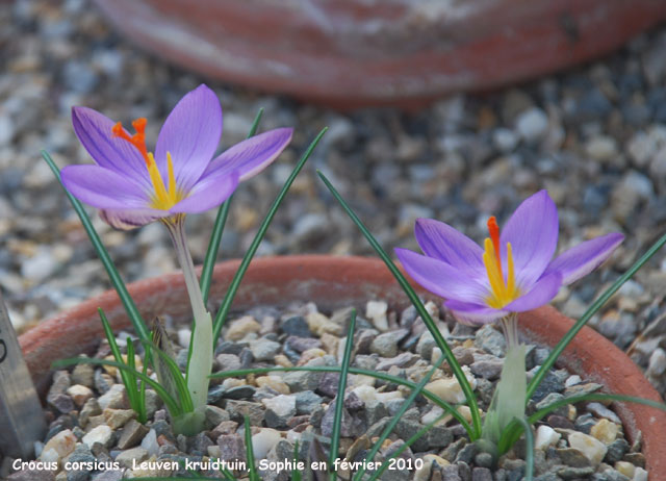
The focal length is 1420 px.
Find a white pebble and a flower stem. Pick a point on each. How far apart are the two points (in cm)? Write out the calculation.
White pebble: pixel (452, 387), depth ≈ 31.9 cm
Flower stem: pixel (198, 313), depth ≈ 30.6 cm
Offset across the image ≈ 5.8 cm
Depth offset = 31.9 − 30.6 = 1.3 cm
Straight-line distance = √(offset across the image² + depth offset²) = √(5.8² + 1.3²) = 5.9 cm
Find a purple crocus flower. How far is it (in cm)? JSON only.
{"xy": [170, 163], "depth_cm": 29.0}
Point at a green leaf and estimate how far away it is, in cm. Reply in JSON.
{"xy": [419, 310], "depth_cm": 30.2}
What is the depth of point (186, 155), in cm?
30.6
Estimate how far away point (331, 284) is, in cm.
36.6
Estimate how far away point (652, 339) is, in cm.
39.7
